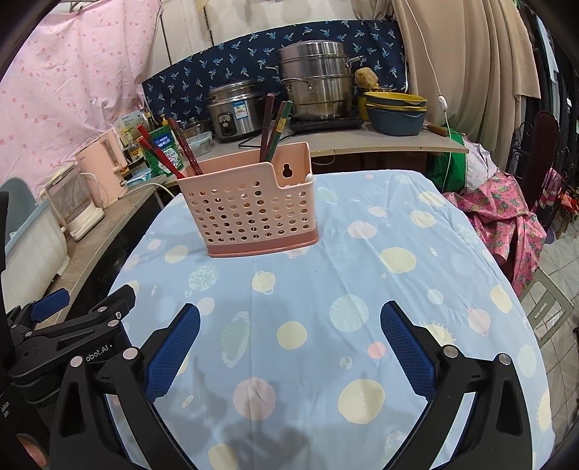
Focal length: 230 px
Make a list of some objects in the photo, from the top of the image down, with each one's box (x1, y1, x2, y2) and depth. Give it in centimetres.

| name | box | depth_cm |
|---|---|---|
| stainless steel steamer pot | [278, 40, 362, 121] | 61.4 |
| silver rice cooker | [207, 80, 265, 141] | 77.6 |
| blue plastic basin | [364, 92, 427, 107] | 54.9 |
| chopstick | [266, 101, 293, 162] | 22.8 |
| blue plastic basin | [367, 108, 426, 136] | 63.1 |
| chopstick | [168, 118, 203, 175] | 29.1 |
| chopstick | [137, 124, 185, 179] | 21.4 |
| green seasoning bag | [144, 125, 184, 177] | 62.9 |
| green seasoning bag | [425, 129, 467, 192] | 70.5 |
| clear plastic container | [186, 131, 212, 157] | 78.9 |
| pink plastic utensil basket | [178, 142, 318, 257] | 29.5 |

